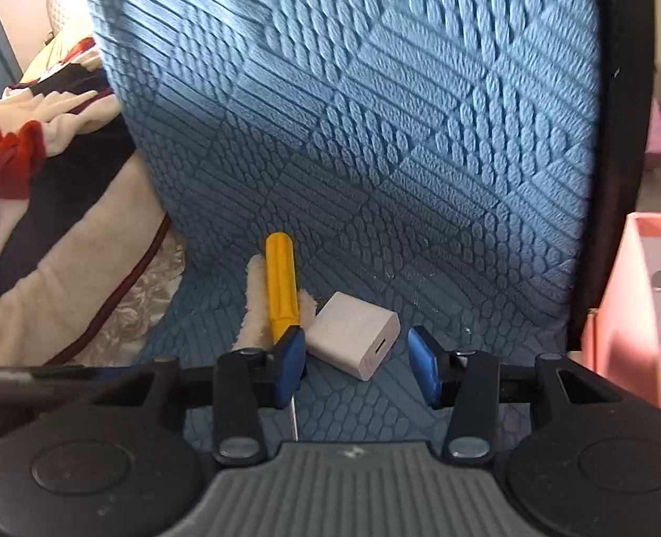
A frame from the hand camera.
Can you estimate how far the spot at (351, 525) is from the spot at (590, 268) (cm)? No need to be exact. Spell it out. Twenty-two centimetres.
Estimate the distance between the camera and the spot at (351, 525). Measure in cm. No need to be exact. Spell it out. Four centimetres.
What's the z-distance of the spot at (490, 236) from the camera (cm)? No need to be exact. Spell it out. Twenty-three centimetres.
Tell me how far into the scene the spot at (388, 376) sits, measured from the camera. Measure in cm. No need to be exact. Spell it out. Twenty-six centimetres.
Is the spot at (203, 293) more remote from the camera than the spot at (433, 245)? Yes.
